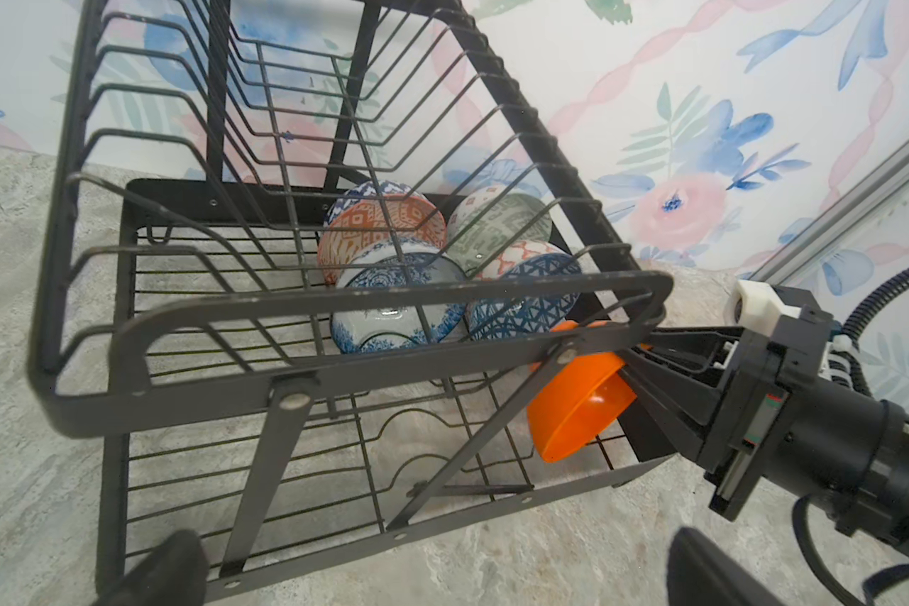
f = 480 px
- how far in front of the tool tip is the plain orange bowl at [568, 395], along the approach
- 17.1 cm forward.
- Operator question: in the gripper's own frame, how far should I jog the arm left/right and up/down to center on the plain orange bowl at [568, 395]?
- Move the gripper 8.5 cm right and 10.3 cm down.
